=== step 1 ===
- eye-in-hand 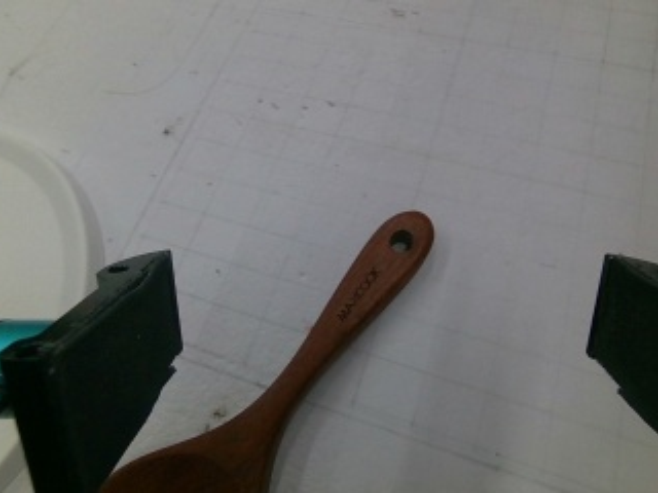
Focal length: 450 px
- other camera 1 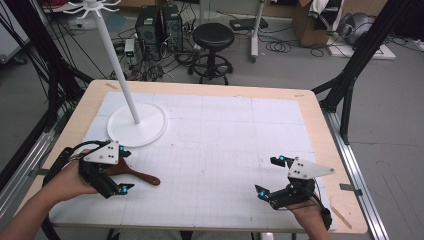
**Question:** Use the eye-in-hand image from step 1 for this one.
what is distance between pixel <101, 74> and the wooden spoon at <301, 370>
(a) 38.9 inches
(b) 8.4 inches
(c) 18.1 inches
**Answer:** b

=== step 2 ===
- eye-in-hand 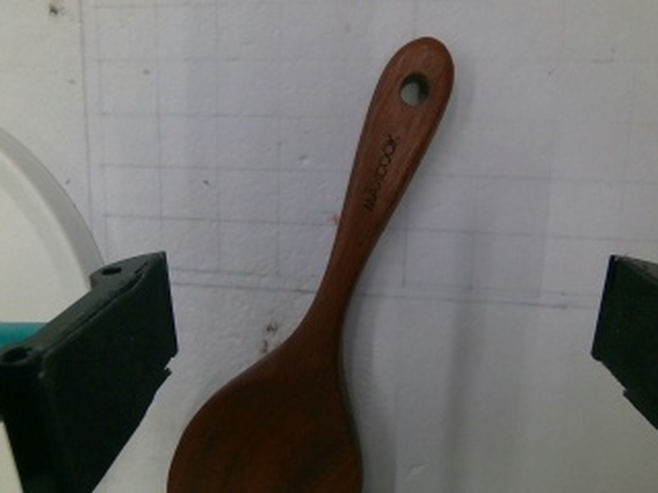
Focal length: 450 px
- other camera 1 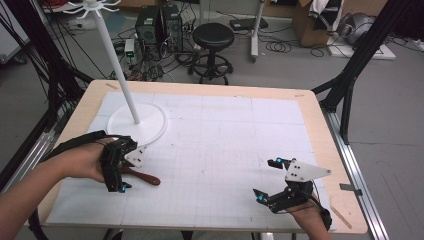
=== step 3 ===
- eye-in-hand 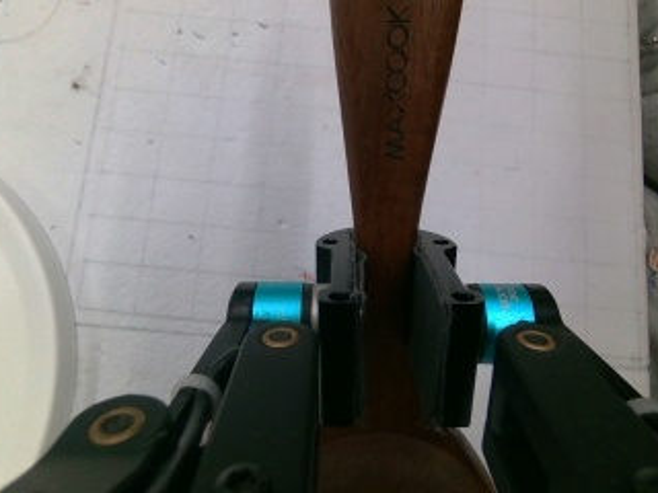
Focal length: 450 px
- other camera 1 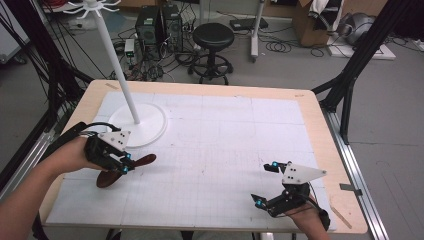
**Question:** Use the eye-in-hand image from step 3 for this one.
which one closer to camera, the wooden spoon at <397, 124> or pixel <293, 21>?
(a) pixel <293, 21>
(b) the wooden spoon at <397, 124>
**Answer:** b

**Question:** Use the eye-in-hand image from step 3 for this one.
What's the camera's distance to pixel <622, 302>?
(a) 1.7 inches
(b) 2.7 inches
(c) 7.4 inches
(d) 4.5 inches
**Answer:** c

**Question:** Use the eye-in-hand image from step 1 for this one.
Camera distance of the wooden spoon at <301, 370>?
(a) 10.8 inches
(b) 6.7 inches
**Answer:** b

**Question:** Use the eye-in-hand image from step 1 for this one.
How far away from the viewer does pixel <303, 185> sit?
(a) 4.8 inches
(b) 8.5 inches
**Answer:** b

